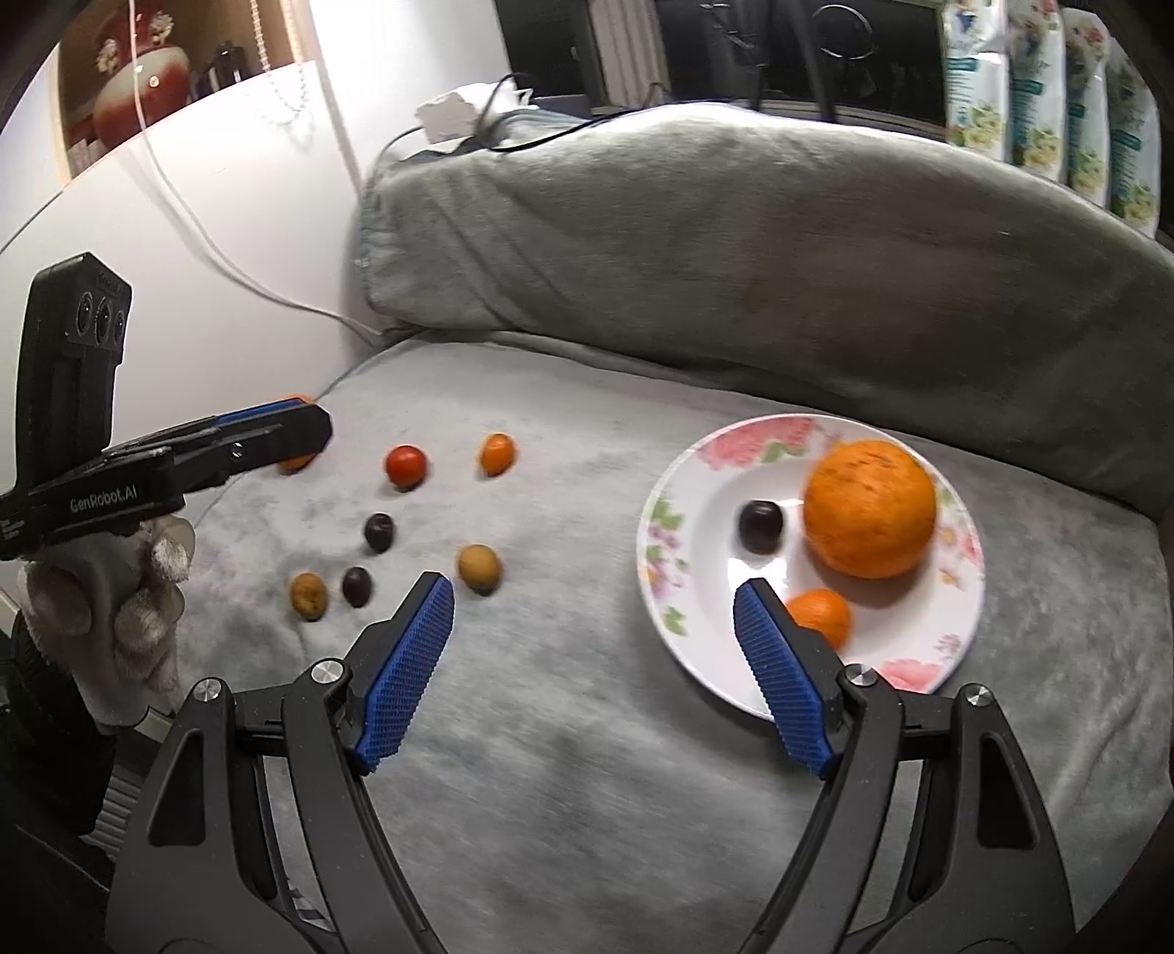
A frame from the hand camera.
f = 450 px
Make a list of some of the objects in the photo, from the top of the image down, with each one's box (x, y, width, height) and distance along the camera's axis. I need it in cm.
- white floral plate: [637, 415, 348, 304]; 16.0 cm
- orange cherry tomato: [480, 433, 36, 44]; 30.4 cm
- large orange fruit: [803, 440, 134, 139]; 16.4 cm
- red cherry tomato: [384, 445, 44, 45]; 30.7 cm
- dark round fruit: [737, 500, 47, 56]; 21.6 cm
- dark round fruit: [363, 513, 32, 40]; 27.3 cm
- yellow-brown round fruit: [457, 545, 46, 49]; 23.5 cm
- dark round fruit: [341, 567, 32, 41]; 24.0 cm
- yellow-brown round fruit: [290, 572, 39, 50]; 23.6 cm
- small orange fruit: [785, 589, 68, 63]; 15.9 cm

